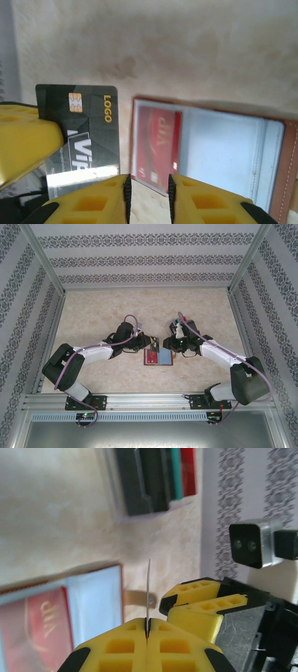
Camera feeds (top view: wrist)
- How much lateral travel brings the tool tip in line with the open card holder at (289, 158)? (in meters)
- I'd say 0.09 meters right.
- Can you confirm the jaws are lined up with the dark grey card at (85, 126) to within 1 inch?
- no
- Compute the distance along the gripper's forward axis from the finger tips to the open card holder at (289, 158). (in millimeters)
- It's 26 millimeters.
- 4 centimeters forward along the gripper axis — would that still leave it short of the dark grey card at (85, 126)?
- no
